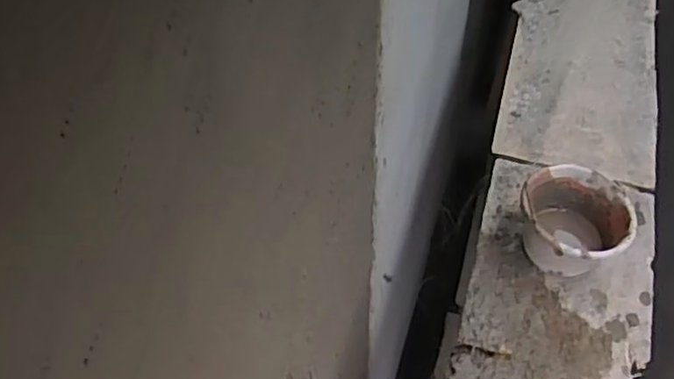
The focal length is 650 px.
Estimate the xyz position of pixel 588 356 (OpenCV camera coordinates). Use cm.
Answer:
(50.9, 33.9, 130.1)

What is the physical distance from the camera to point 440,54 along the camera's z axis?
2.192 metres

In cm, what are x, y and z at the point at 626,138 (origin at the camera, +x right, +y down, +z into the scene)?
(72.7, -12.9, 162.1)

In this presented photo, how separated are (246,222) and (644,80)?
1.458m

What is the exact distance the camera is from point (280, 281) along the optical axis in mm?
825

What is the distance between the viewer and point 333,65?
821 millimetres

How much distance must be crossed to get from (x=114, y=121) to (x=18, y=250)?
3.73 inches

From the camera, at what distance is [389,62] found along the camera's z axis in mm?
1607

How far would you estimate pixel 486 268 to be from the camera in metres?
1.410

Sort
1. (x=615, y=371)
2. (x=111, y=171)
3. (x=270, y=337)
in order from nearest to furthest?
(x=111, y=171) < (x=270, y=337) < (x=615, y=371)

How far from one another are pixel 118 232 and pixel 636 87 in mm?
1644

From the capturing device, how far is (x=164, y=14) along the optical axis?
41.0 centimetres

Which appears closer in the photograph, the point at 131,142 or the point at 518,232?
the point at 131,142

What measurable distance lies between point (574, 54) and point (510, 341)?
90.3 cm

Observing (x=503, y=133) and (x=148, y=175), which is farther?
(x=503, y=133)

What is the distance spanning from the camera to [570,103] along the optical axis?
1.712 metres

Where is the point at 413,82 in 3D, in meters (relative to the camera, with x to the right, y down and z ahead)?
(0.199, -0.279, 1.687)

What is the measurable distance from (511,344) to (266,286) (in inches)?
28.34

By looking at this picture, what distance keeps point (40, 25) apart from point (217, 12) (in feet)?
0.602

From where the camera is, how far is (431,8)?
160.0cm

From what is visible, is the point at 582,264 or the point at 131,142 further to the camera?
the point at 582,264

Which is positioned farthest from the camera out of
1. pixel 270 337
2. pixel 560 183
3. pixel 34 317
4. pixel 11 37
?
pixel 560 183

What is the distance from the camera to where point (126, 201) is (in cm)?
42.4
